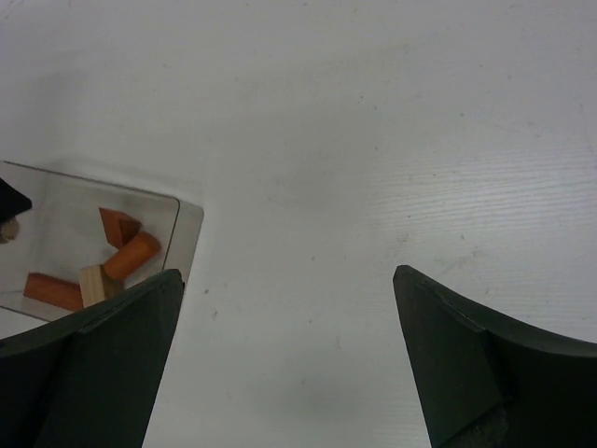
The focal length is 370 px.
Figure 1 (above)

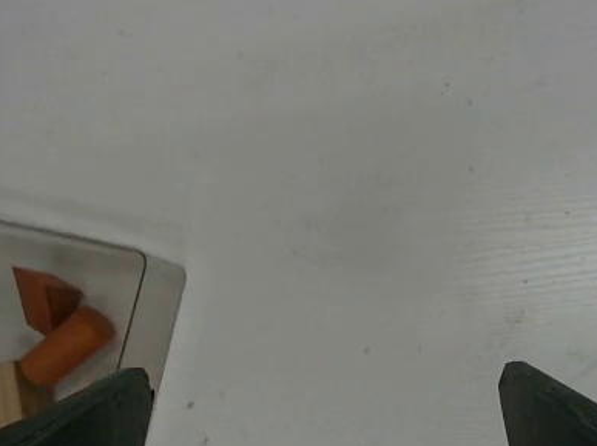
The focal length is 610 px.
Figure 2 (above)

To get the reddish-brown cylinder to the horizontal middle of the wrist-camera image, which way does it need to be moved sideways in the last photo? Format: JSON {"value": "right"}
